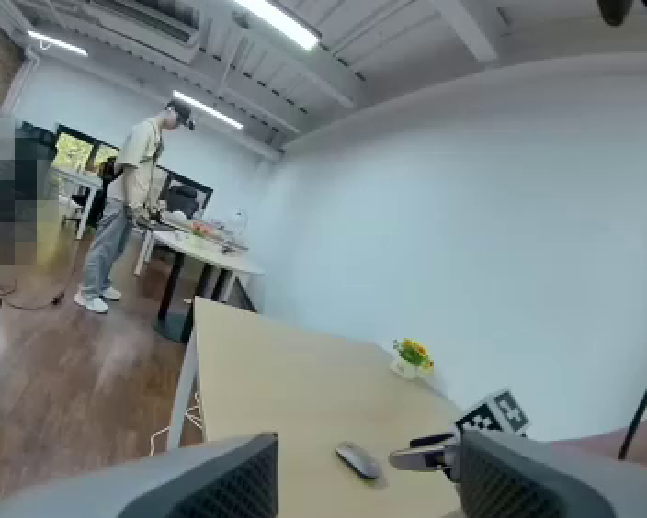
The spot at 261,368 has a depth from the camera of 745 mm.
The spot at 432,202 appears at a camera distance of 1628 mm.
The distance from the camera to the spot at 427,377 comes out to 1194 mm.
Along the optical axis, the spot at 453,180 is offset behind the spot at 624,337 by 981 mm.
